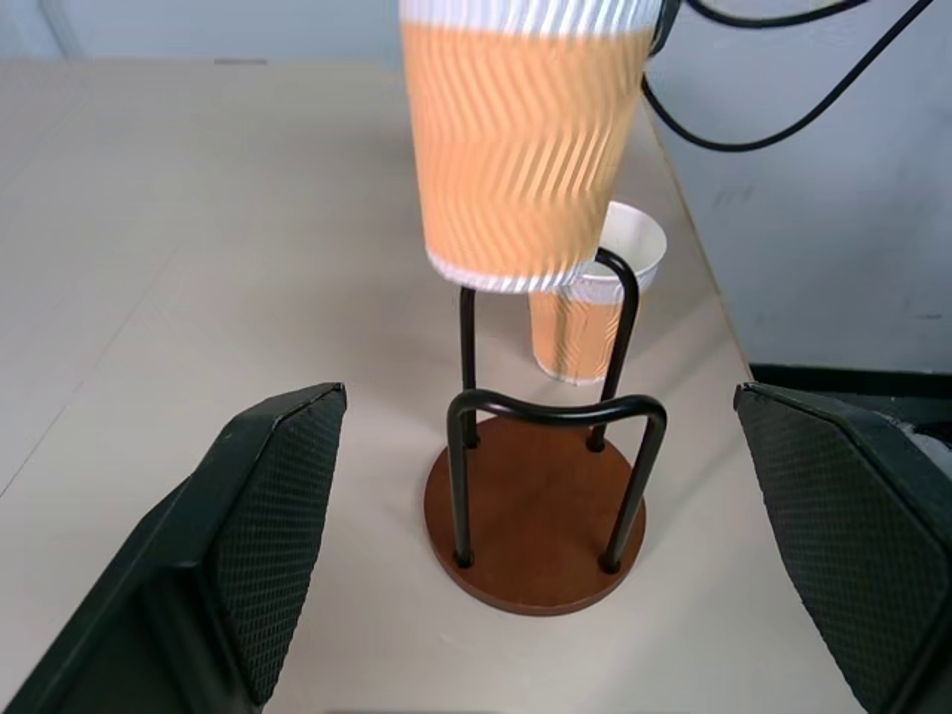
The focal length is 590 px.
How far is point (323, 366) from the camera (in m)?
0.35
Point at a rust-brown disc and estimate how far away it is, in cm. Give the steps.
Pixel: (546, 494)
Opposite edges: (424, 505), (643, 532)
Size in pixels = sqrt((643 - 424)^2 + (532 - 505)^2) = 221 px
Real size: about 10.2 cm
Distance from the camera = focal length * real size / size in pixels = 590 * 10.2 / 221 = 27.2 cm
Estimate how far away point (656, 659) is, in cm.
23.7
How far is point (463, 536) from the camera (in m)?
0.24
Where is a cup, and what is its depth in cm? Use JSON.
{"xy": [524, 85], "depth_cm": 14.6}
